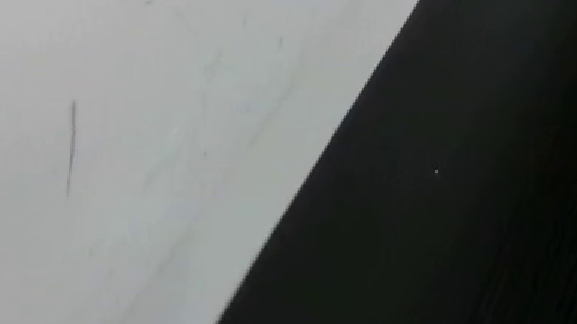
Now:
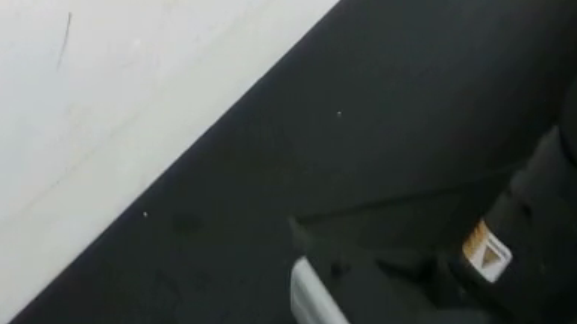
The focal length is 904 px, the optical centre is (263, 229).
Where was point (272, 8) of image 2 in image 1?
[331, 56]
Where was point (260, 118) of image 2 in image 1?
[339, 201]
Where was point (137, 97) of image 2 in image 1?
[188, 207]
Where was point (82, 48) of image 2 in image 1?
[102, 152]
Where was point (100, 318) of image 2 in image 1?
out of view
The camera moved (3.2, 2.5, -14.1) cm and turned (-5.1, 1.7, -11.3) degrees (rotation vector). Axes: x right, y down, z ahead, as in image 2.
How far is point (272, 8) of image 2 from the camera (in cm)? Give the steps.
Same point in image 1: (331, 56)
Lens distortion: small
Without the rotation = (331, 56) rotated by (5.1, -1.7, 11.3) degrees = (347, -14)
Parallax in x = 347 − 272 = 75 px
Pixels from centre = 347 − 263 = 84 px
Depth = (focal length × move right − pixels from centre × move ahead) ÷ parallax = (904 × 3.2 − 84 × (-14.1)) ÷ 75 = (2892.8 − (-1184.4)) ÷ 75 = 4077.2 ÷ 75 = 54.4 cm
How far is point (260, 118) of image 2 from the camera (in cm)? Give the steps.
Same point in image 1: (339, 201)
Lens distortion: small
Without the rotation = (339, 201) rotated by (5.1, -1.7, 11.3) degrees = (325, 134)
Parallax in x = 325 − 260 = 65 px
Pixels from centre = 325 − 263 = 62 px
Depth = (focal length × move right − pixels from centre × move ahead) ÷ parallax = (904 × 3.2 − 62 × (-14.1)) ÷ 65 = (2892.8 − (-874.2)) ÷ 65 = 3767 ÷ 65 = 58.0 cm
